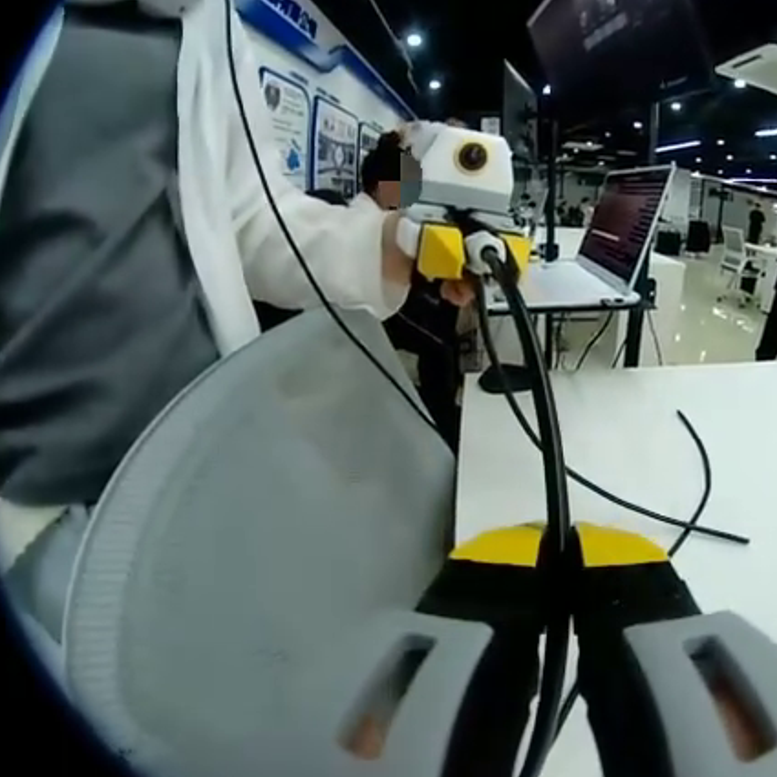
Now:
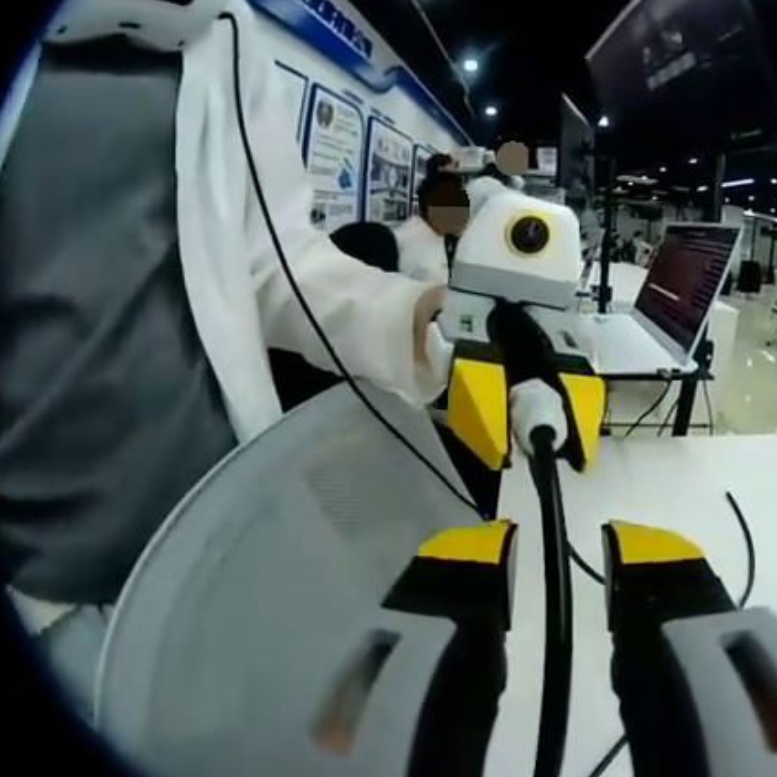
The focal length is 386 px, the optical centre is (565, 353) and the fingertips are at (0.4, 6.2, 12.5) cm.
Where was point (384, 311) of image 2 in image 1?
[355, 233]
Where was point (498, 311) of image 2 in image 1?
[450, 214]
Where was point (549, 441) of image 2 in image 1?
[494, 256]
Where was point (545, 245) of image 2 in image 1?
[485, 164]
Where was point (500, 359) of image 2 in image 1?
[456, 227]
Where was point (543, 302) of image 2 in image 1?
[487, 209]
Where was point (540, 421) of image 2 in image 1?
[486, 243]
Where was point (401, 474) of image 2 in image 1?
[370, 393]
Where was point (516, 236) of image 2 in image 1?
[462, 158]
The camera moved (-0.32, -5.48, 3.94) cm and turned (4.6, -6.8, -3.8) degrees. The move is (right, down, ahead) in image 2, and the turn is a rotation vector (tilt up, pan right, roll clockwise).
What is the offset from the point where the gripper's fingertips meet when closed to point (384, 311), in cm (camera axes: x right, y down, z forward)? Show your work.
Same point in image 1: (355, 233)
Lens distortion: too large to triangulate
Estimated depth ≈ 28.3 cm
Right of the camera ≈ -14.4 cm
Down from the camera ≈ -3.3 cm
From the fingertips = (right, down, depth) − fingertips = (-14.4, -3.3, 28.3) − (0.4, 6.2, 12.5) = (-14.8, -9.5, 15.8) cm
Between the fingers? no
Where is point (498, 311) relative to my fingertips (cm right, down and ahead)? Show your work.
Same point in image 1: (450, 214)
Lens distortion: too large to triangulate
Estimated depth ≈ 22.3 cm
Right of the camera = (x − centre x) × depth ÷ focal length = (498 − 565) × 22.3 ÷ 386 = -3.9 cm
Down from the camera = (y − centre y) × depth ÷ focal length = (311 − 353) × 22.3 ÷ 386 = -2.4 cm
From the fingertips = (right, down, depth) − fingertips = (-3.9, -2.4, 22.3) − (0.4, 6.2, 12.5) = (-4.3, -8.6, 9.8) cm
Between the fingers? no
